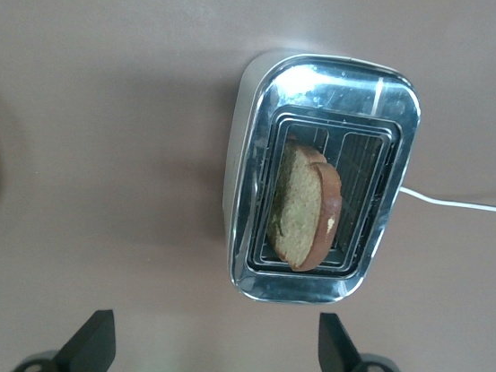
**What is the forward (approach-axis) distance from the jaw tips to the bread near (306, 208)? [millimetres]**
Looks like 134 millimetres.

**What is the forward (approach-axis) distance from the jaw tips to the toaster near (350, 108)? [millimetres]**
Looks like 141 millimetres.

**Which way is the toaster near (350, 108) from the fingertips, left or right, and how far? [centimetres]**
My estimate is 10.2 centimetres right.

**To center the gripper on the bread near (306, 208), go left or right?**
I'm going with right.

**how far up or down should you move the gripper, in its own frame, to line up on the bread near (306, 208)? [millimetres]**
The gripper should go 32 millimetres up.

